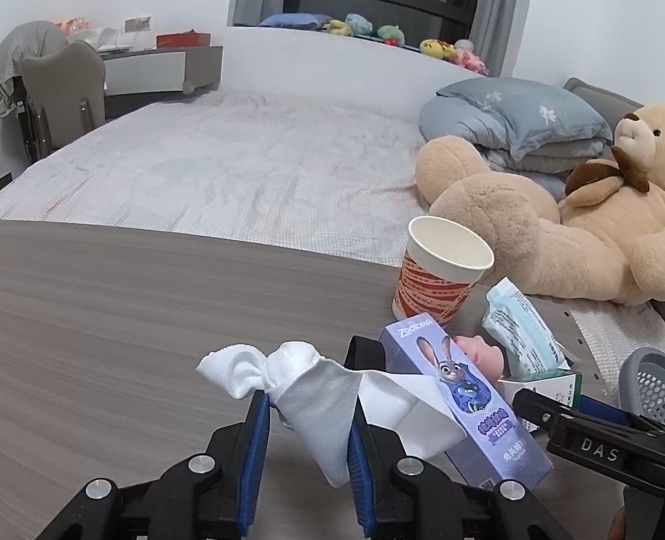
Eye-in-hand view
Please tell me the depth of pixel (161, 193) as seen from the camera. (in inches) About 23.2in.
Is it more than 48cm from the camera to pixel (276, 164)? yes
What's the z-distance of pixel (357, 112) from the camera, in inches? 60.7in from the camera.
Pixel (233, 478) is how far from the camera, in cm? 6.8cm or so.
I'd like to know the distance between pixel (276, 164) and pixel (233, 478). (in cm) That's roughly 78.2cm.
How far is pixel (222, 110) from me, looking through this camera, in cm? Its depth is about 120.2cm.
